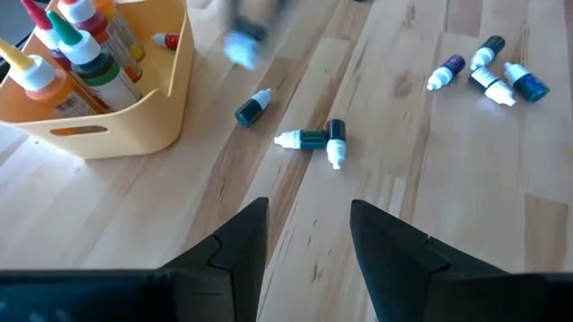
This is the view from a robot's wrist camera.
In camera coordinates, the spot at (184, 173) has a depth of 28.7 centimeters.
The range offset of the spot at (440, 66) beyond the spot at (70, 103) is 4.1 centimeters.
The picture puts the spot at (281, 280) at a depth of 23.3 centimeters.
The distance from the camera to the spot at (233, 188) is 27.5 centimeters.
